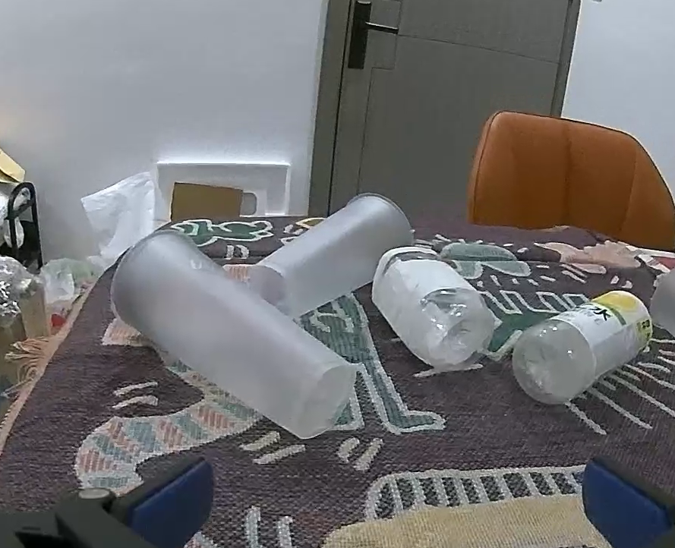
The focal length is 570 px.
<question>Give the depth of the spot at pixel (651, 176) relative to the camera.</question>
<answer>About 40.3 in from the camera.</answer>
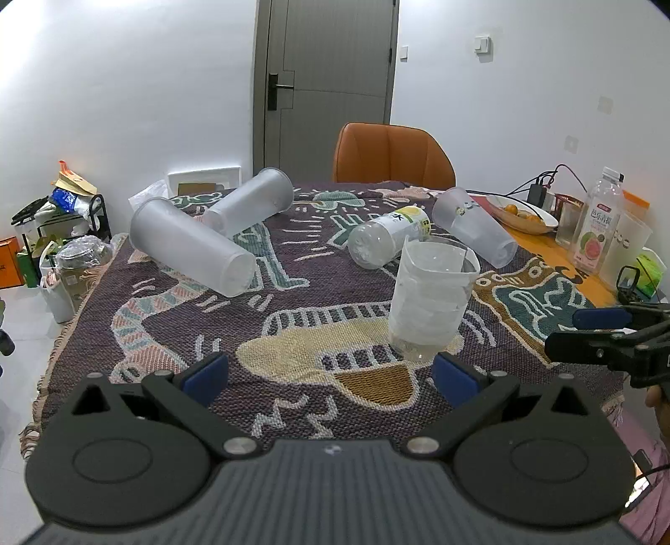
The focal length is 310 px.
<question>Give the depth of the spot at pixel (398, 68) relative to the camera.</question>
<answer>About 65.1 in from the camera.</answer>
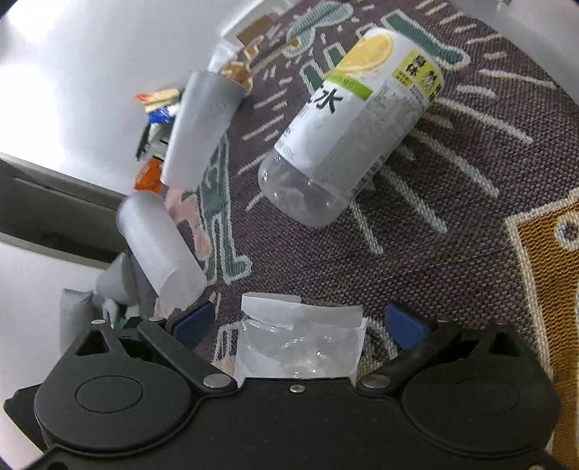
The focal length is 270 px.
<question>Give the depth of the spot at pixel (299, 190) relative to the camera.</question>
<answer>About 6.2 in from the camera.</answer>
